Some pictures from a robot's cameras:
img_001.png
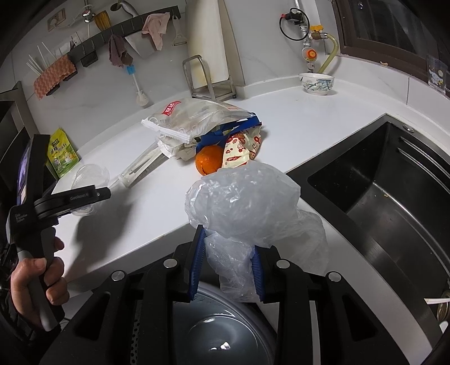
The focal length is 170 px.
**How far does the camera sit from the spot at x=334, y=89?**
44.0 cm.

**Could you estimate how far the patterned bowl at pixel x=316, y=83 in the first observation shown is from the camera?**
The depth is 36.6 cm.

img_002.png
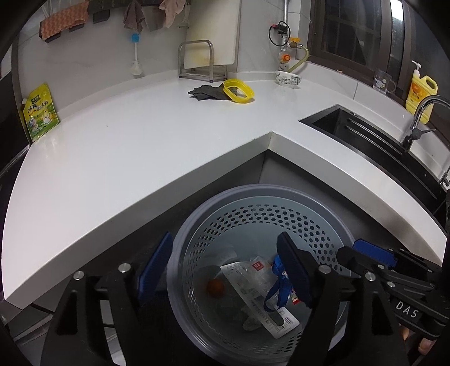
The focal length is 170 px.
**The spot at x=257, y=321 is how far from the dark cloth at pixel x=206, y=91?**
About 49.5 cm apart.

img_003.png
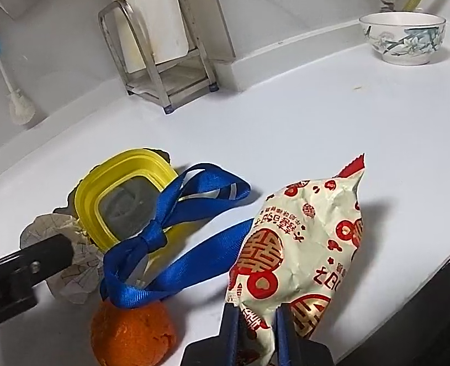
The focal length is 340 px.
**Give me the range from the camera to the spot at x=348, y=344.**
I'd say 12.9 cm.

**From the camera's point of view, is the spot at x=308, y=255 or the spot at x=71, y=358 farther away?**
The spot at x=71, y=358, I'd say.

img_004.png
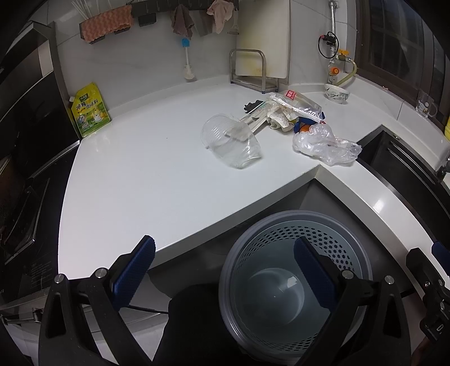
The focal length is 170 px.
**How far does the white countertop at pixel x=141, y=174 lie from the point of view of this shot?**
It's about 27.9 cm away.

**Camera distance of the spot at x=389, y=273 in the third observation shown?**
Roughly 15.2 cm from the viewpoint.

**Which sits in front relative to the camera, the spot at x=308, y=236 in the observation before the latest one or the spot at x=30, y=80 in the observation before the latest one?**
The spot at x=308, y=236 in the observation before the latest one is closer.

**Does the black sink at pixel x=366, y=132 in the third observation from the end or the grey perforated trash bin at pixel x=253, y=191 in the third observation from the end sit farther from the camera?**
That would be the black sink.

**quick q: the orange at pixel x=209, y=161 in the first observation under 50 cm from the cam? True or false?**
True

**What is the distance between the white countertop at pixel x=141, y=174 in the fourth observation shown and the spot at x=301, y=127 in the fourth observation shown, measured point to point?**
About 33.1 cm apart.

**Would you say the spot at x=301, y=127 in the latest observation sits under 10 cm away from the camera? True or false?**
False

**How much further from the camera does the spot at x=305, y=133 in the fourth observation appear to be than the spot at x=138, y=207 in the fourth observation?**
About 4.7 cm further away.

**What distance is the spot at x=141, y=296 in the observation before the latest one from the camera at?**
14.5 cm from the camera.

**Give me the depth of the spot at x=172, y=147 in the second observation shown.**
I'd estimate 21.5 cm.

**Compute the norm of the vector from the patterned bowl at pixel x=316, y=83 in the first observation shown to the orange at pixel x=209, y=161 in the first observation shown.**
Best guess: 41.3 cm.

